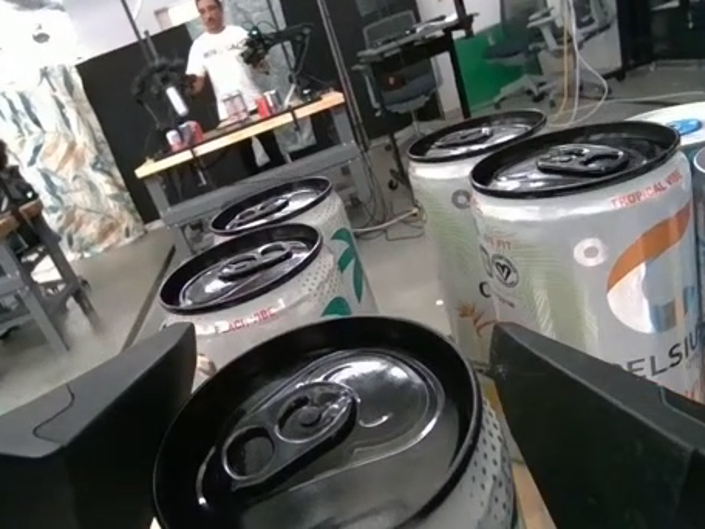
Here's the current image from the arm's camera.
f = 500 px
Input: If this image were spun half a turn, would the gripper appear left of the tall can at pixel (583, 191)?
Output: No
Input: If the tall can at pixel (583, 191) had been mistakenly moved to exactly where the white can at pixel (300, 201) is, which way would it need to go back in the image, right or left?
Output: Right
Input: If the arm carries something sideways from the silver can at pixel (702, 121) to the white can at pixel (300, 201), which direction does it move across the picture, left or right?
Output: Left
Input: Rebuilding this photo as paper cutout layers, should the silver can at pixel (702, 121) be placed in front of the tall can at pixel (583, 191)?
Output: No
